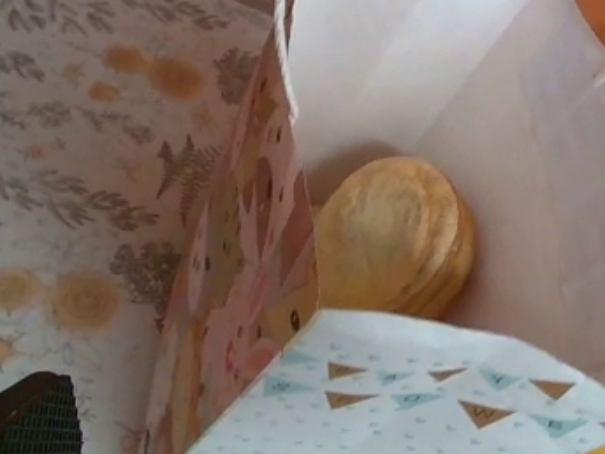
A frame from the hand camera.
Q: Along the viewing direction, how far away is the round tan pastry at pixel 389,240, in mm? Format: JSON
A: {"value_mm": 327}
Q: Could you estimate how far point 357,141 is from the camera, in mm? Format: JSON
A: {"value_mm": 396}
Q: I'm wondering how far point 526,424 is from the round tan pastry at pixel 389,240. Give it in mm. Format: JSON
A: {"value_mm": 131}
Q: Checking: how far is point 357,141 from point 7,136, in mm? Format: JSON
A: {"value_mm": 237}
